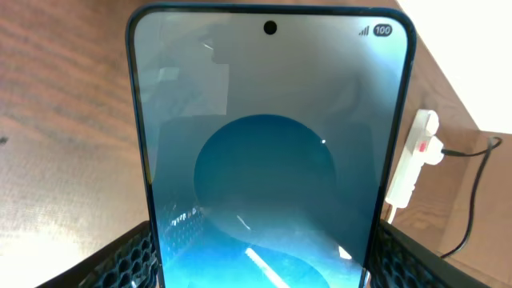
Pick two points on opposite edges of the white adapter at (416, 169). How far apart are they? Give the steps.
Physical size ≈ 20.5 cm
Opposite edges: (402, 207), (437, 114)
Size in pixels = √((437 − 402)² + (207 − 114)²) = 99 px
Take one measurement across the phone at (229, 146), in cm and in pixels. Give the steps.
Physical size ≈ 7.6 cm
Opposite edges: (140, 145), (393, 148)
Size in pixels = √((393 − 140)² + (148 − 145)²) = 253 px
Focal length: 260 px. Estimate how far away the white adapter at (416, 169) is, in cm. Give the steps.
Distance from the camera = focal length × physical size / size in pixels = 260 × 20.5 / 99 = 53.8 cm
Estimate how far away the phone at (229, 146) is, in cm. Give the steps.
Distance from the camera = focal length × physical size / size in pixels = 260 × 7.6 / 253 = 7.8 cm
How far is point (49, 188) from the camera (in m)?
0.201
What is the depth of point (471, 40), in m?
0.450
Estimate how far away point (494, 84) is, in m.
0.555
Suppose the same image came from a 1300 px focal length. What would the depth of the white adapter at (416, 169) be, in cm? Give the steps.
Distance from the camera = focal length × physical size / size in pixels = 1300 × 20.5 / 99 = 269.2 cm
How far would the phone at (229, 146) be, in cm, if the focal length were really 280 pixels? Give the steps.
Distance from the camera = focal length × physical size / size in pixels = 280 × 7.6 / 253 = 8.4 cm
